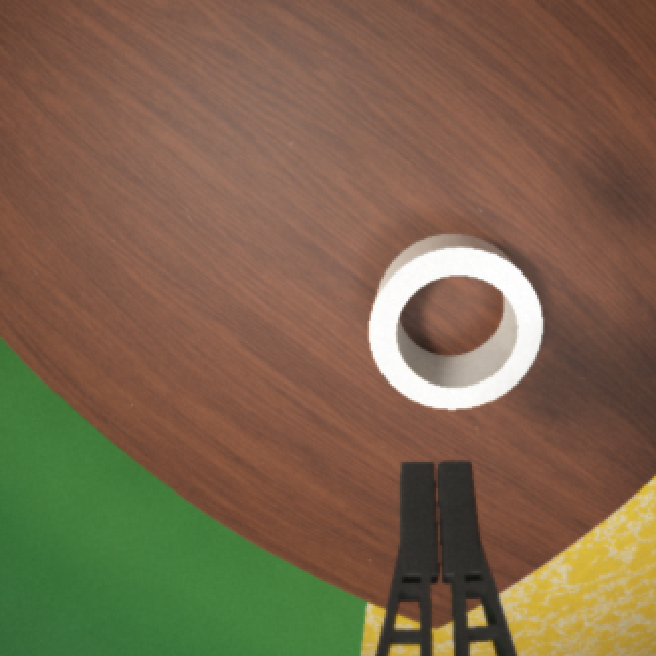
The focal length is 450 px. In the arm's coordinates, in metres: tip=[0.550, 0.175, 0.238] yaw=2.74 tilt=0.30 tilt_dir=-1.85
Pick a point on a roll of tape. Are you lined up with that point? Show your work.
Roll of tape: at (455, 370)
Where the gripper would land: (423, 269)
Gap right in the image ≈ 0.023 m
Gap up in the image ≈ -0.065 m
Image right, in the arm's axes = (cos(yaw), sin(yaw)) = (cos(2.74), sin(2.74)) = (-0.920, 0.391)
Image up, in the arm's axes = (-sin(yaw), cos(yaw)) = (-0.391, -0.920)
Move = gap right × image right + gap up × image up = 0.023 × (-0.920, 0.391) + (-0.065) × (-0.391, -0.920) = (0.004, 0.069) m
Goal = tip + move = (0.550, 0.175) + (0.004, 0.069) = (0.554, 0.244) m
Distance to move = √(0.004² + 0.069²) = 0.069 m
Lined up (within 0.02 m)? 0.069 ≥ 0.02, so no
